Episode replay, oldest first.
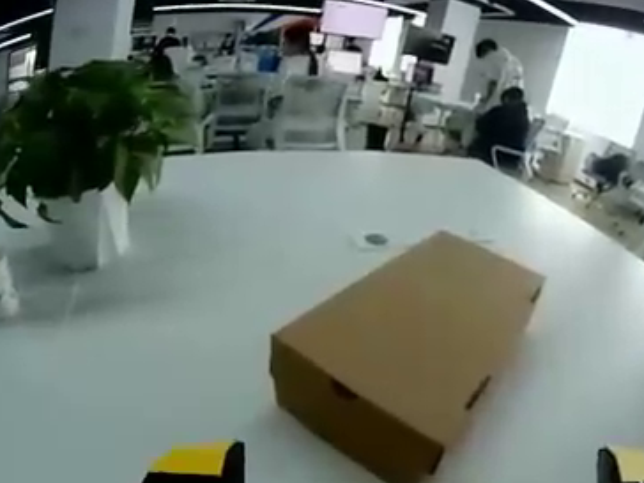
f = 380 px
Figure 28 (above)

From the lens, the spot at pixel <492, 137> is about 2.97 metres away.
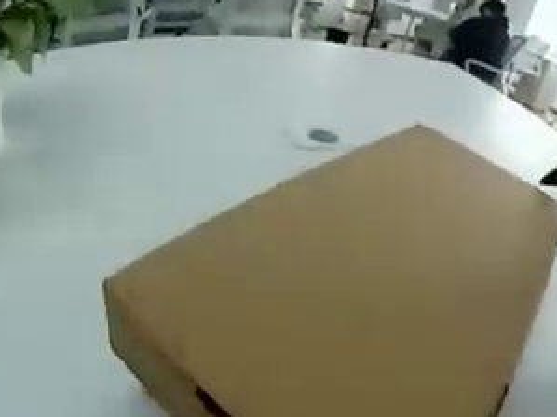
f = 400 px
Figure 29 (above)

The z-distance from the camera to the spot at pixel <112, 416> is 0.19 metres.
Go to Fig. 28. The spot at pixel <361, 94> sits 5.14 metres from the camera.
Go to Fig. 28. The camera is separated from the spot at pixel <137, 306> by 0.44 metres.
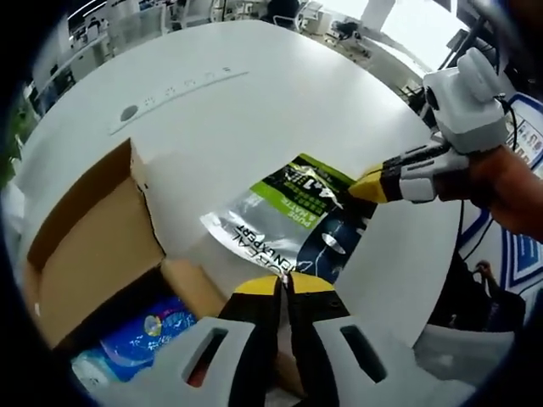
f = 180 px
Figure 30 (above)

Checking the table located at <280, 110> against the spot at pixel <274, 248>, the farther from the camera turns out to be the table located at <280, 110>.
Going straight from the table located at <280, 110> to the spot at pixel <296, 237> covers 0.20 metres.
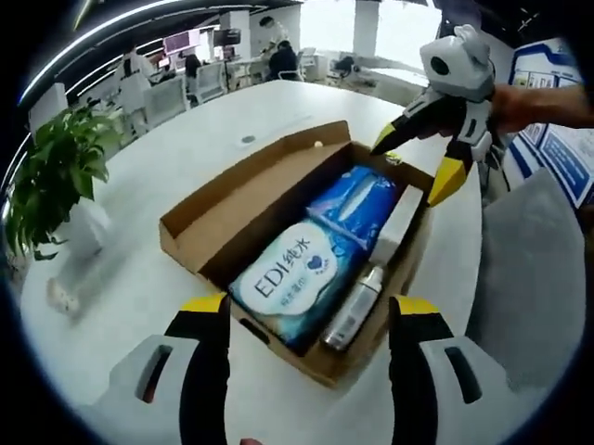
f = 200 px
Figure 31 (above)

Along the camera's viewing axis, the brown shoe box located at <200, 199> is 0.29 metres out.
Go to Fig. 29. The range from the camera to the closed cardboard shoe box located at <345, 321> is 0.15 metres.
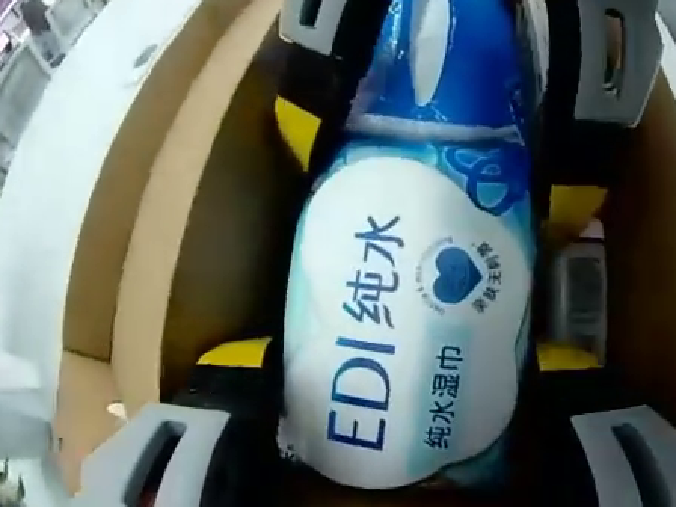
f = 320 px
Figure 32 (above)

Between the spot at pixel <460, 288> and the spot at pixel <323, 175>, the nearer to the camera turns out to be the spot at pixel <460, 288>.
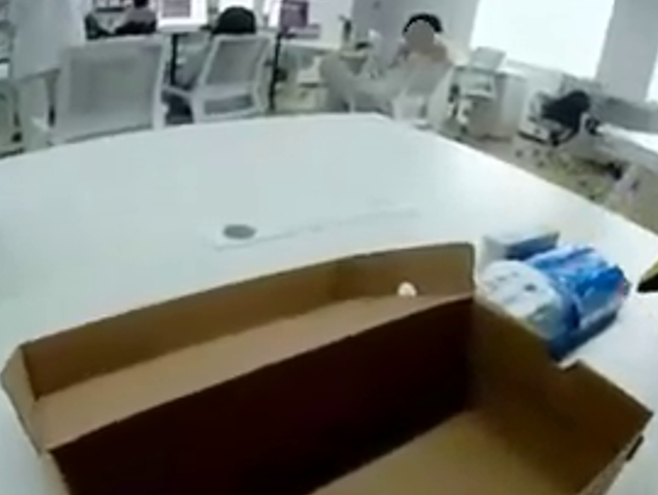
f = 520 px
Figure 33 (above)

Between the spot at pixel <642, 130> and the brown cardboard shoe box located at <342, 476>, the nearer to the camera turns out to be the brown cardboard shoe box located at <342, 476>.
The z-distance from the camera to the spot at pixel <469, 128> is 4.64 metres.
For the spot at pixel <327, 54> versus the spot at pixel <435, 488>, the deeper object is the spot at pixel <327, 54>.
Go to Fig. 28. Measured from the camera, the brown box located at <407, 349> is 0.28 metres away.
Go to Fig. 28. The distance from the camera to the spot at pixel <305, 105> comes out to 2.18 metres.
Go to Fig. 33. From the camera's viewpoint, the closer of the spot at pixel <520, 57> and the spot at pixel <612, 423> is the spot at pixel <612, 423>.
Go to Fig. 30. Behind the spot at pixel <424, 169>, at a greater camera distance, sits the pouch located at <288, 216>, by 0.06 metres.
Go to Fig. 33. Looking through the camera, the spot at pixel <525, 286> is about 0.42 metres away.
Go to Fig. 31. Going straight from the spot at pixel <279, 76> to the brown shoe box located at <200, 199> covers 3.04 metres.
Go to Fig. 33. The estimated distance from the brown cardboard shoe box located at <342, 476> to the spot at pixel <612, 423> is 0.18 metres.
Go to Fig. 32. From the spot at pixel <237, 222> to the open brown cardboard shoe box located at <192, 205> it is 0.02 metres.
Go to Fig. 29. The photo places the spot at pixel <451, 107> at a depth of 0.71 metres.
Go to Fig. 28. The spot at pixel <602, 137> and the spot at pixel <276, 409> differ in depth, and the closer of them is the spot at pixel <276, 409>.
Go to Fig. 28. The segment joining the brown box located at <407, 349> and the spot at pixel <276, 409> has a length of 0.14 metres.
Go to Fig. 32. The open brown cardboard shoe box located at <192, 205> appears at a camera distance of 0.09 metres.
